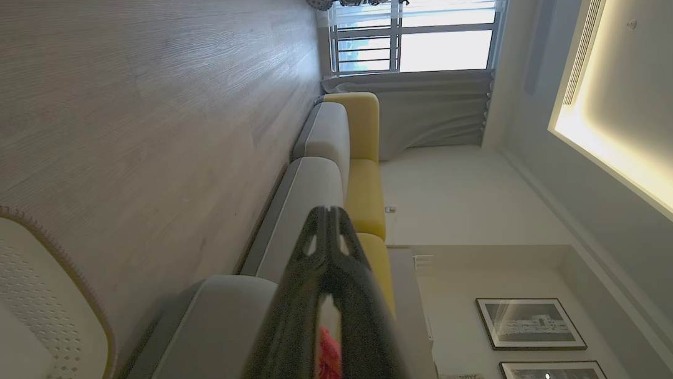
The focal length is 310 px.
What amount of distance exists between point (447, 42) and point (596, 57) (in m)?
1.580

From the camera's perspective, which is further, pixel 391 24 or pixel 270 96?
pixel 391 24

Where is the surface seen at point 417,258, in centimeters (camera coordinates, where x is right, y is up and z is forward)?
(69.1, -58.8, 262.6)

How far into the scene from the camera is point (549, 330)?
224.4 centimetres

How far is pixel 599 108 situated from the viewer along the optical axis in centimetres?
278.9

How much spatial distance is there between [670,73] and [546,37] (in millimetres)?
1435

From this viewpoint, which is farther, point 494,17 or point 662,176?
point 494,17

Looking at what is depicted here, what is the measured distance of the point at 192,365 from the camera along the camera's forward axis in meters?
0.561

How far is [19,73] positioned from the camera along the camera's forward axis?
421 mm

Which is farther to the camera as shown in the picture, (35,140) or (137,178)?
(137,178)

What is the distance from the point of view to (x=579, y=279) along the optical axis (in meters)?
2.480

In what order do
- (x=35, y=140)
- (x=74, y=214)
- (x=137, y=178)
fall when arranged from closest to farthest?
(x=35, y=140)
(x=74, y=214)
(x=137, y=178)

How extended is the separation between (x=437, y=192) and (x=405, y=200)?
1.295ft

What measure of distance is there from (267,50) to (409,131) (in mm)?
2706

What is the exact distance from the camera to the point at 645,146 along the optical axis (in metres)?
2.346

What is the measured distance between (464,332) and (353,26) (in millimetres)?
3416

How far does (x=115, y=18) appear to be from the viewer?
0.601 m

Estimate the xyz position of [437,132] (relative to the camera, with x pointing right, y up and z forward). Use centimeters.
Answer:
(134.5, 76.5, 404.1)

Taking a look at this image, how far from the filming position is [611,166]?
2.525 metres

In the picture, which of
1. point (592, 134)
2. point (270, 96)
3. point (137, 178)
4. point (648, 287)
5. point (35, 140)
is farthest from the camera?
point (592, 134)

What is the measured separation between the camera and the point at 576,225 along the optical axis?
2801 millimetres

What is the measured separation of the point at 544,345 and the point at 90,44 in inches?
113.05

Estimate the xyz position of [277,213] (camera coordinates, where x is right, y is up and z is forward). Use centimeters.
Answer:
(-27.4, -11.0, 141.4)
